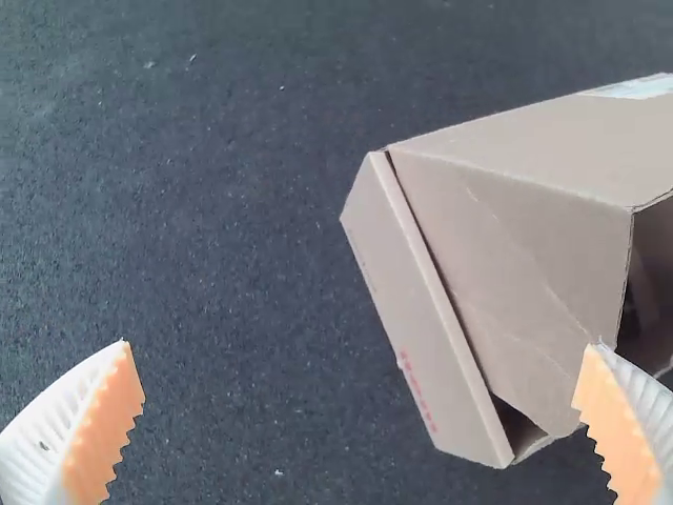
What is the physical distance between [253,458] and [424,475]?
0.086 m

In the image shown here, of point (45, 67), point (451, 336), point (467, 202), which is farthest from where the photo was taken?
point (45, 67)

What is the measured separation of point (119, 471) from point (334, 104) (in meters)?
0.227

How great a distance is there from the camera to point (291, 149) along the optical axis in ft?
0.982

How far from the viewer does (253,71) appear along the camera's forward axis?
1.001 ft

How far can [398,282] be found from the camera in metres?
0.243

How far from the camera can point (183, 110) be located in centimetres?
29.3

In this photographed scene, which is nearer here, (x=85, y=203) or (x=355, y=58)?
(x=85, y=203)

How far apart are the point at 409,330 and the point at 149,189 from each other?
0.150m

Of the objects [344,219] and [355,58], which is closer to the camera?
[344,219]

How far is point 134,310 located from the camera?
268 millimetres

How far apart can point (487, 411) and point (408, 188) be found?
3.43 inches

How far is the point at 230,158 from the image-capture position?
293 mm

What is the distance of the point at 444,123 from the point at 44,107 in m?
0.236

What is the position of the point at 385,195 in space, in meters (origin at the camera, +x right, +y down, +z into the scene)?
(0.008, -0.025, 0.215)

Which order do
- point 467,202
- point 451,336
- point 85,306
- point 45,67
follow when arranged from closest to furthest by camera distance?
point 467,202, point 451,336, point 85,306, point 45,67

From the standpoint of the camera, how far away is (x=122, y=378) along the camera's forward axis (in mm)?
114

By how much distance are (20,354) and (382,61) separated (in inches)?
10.31

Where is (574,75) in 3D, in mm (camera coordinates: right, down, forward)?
(141, -125, 344)

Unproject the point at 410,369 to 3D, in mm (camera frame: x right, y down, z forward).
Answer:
(22, 50, 266)

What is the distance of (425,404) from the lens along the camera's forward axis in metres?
0.264

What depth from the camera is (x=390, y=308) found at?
0.264 meters

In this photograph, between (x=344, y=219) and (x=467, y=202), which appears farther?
(x=344, y=219)
